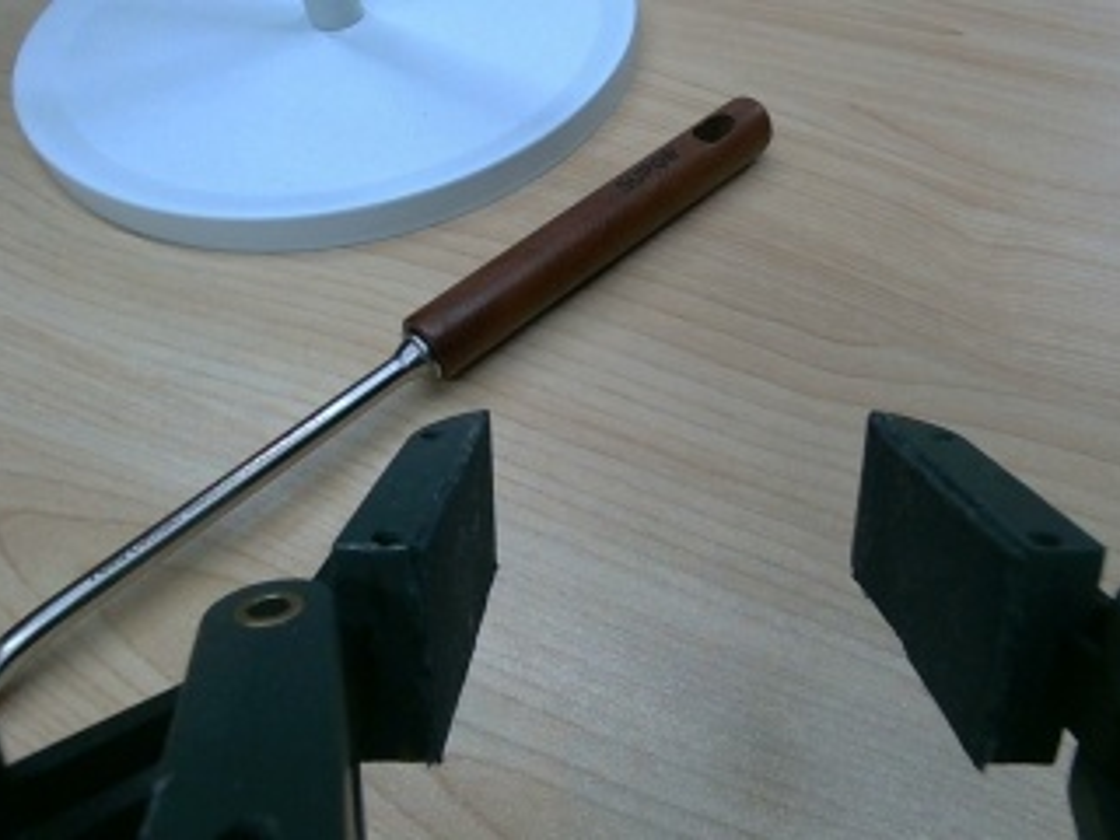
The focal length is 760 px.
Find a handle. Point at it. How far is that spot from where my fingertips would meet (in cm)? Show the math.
Where the fingertips would meet: pixel (671, 464), depth ≈ 11.2 cm
Handle: pixel (558, 257), depth ≈ 19.1 cm
Ahead = object depth − fingertip depth = 19.1 − 11.2 = 7.9 cm
Right of the fingertips ≈ -2.2 cm
Down from the fingertips ≈ -4.7 cm
Straight-line distance = √(ahead² + right² + down²) = √(7.9² + (-2.2)² + (-4.7)²) = 9.5 cm
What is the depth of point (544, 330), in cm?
19.7
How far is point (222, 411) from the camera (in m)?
0.185
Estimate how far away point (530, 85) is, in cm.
23.7
